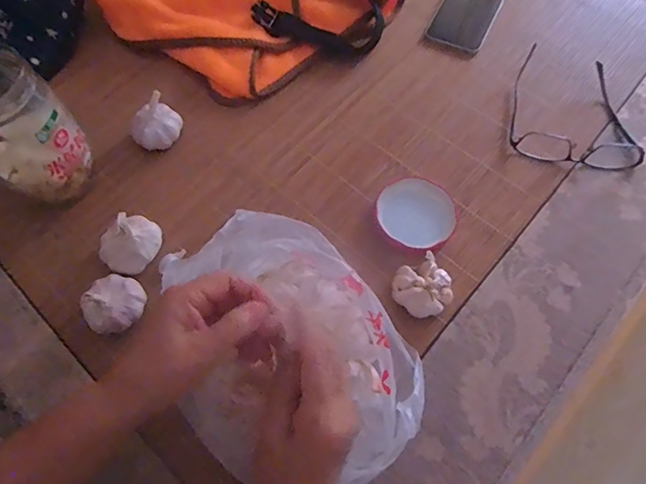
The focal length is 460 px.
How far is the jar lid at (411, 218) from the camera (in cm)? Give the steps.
Edge pixels: (374, 212), (456, 212)
Real size: about 8.4 cm
Size in pixels = 456 - 374 = 82 px
Distance from the camera = focal length * real size / size in pixels = 460 * 8.4 / 82 = 47.1 cm
